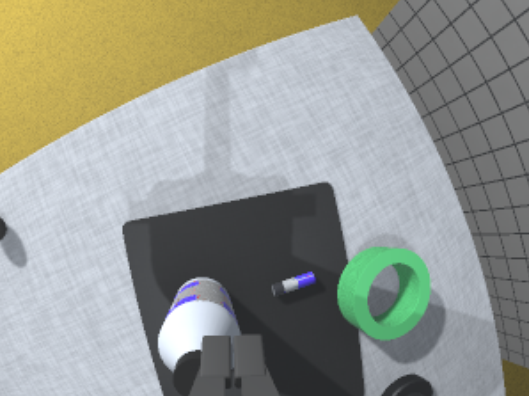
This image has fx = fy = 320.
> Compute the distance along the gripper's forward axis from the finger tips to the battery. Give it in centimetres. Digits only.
19.4
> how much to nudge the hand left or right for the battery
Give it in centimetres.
right: 7.4
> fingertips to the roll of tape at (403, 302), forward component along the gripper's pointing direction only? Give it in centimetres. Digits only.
17.6
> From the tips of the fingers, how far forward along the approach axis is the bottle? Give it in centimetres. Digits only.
6.6
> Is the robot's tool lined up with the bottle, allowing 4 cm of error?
No.
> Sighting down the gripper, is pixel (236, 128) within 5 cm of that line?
Yes.
